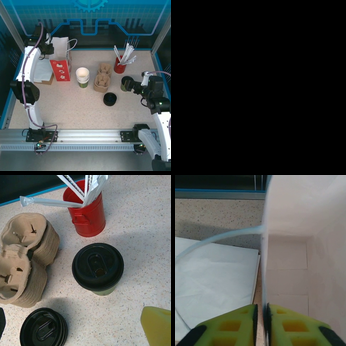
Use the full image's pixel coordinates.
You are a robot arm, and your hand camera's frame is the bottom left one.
the carriers at <23, 260> left-right relation to gripper = left
remaining stroke from the jaw tips to the carriers at <23, 260> (inches) = 7.6
